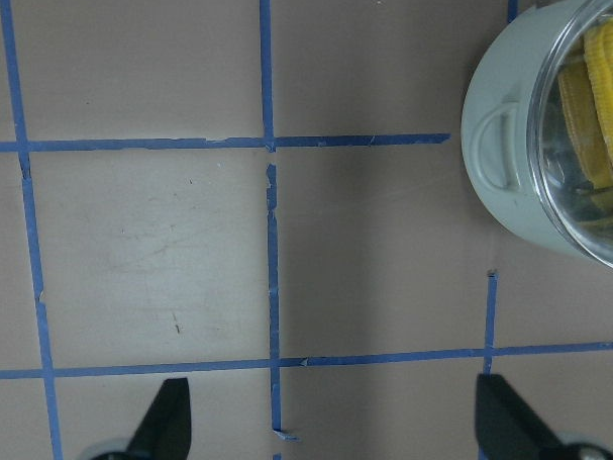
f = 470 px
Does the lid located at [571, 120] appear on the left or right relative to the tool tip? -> right
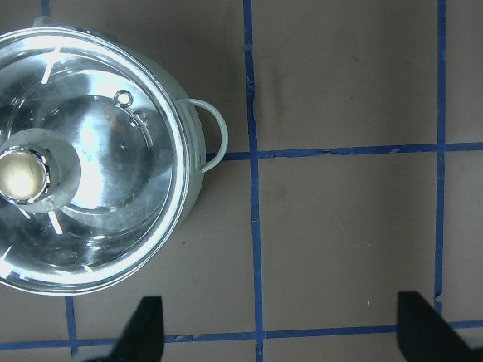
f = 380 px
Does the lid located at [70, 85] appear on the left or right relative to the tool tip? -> left
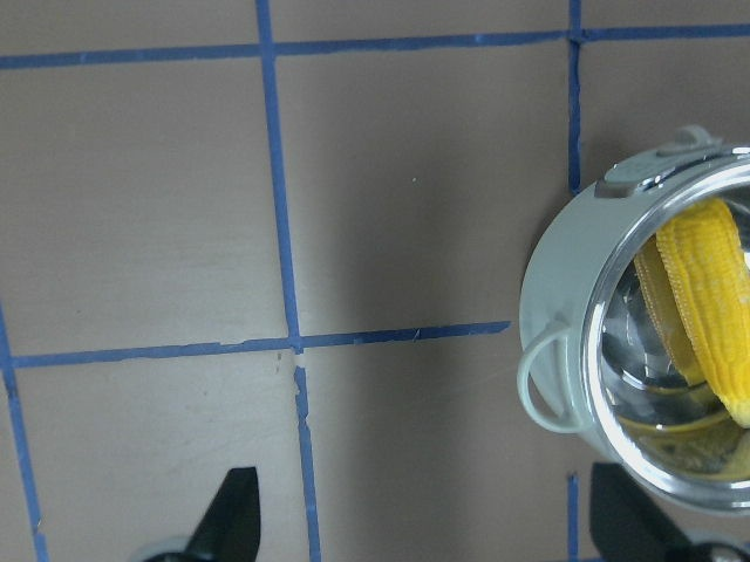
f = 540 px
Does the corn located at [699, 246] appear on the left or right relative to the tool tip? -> right
